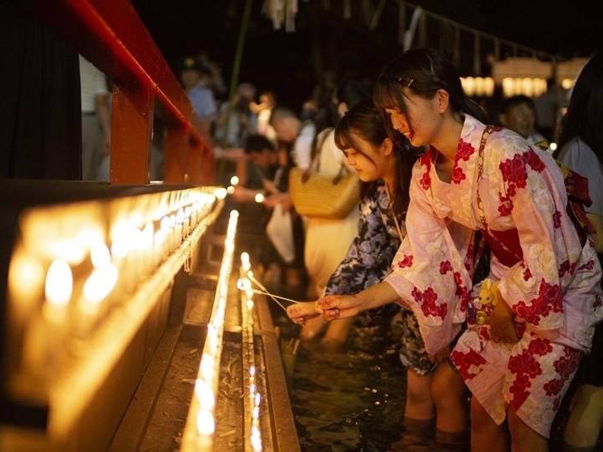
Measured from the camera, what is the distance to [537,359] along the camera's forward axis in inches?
139

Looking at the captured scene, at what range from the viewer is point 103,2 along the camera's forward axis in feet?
7.97

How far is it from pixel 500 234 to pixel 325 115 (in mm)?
4854

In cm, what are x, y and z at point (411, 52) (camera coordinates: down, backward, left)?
(-77, -368, -49)

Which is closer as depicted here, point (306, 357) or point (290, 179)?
point (306, 357)

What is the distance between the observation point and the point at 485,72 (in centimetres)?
2623

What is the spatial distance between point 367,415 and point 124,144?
87.9 inches

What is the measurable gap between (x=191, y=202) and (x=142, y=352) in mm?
1381

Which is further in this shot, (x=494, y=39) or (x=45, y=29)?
(x=494, y=39)

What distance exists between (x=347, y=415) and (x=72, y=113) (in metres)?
2.32

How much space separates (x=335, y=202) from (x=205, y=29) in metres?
15.8

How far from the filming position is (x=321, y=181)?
296 inches

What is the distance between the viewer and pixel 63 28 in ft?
8.86

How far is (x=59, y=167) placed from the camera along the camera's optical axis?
4.16 metres

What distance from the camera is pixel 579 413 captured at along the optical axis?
4.38m

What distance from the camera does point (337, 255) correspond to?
7.63 meters

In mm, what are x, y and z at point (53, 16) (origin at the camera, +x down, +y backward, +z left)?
(-662, -2612, 783)

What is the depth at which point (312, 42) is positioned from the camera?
26766 millimetres

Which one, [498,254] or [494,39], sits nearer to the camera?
[498,254]

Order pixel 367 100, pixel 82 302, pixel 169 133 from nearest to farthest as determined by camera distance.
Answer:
pixel 82 302 < pixel 367 100 < pixel 169 133

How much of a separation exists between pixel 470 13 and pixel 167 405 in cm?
2051

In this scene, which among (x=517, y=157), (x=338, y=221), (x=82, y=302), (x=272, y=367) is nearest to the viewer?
(x=82, y=302)

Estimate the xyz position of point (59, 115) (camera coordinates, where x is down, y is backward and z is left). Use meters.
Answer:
(-0.56, -4.24, 1.24)
